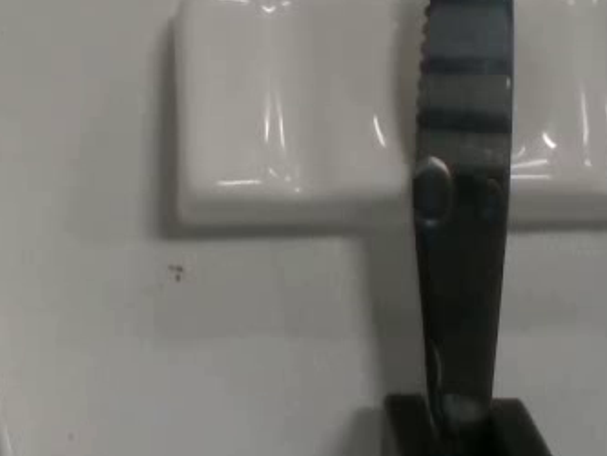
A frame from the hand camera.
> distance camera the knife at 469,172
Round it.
19 cm
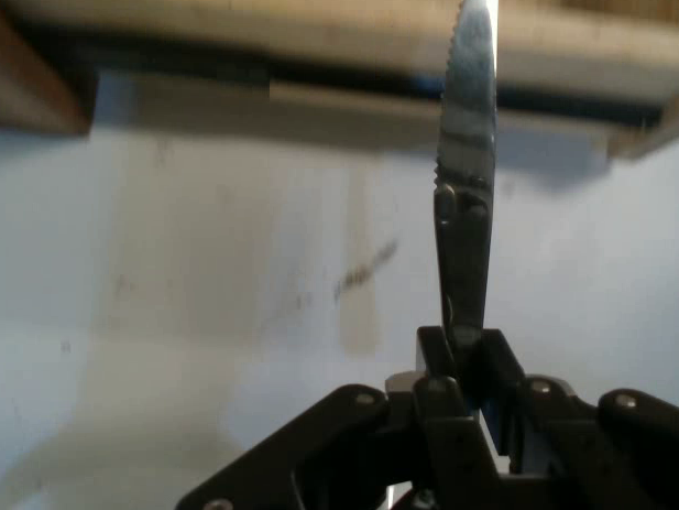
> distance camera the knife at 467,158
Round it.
17 cm
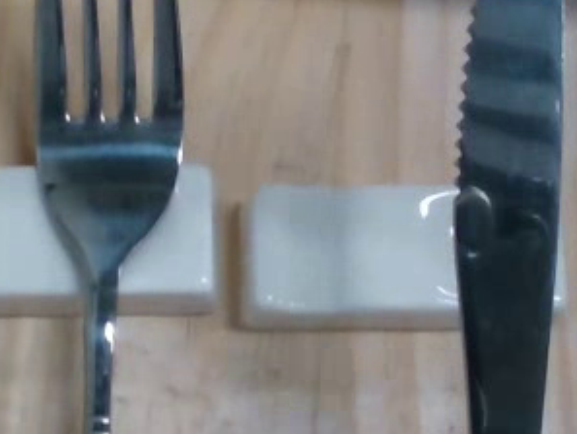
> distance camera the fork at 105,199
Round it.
27 cm
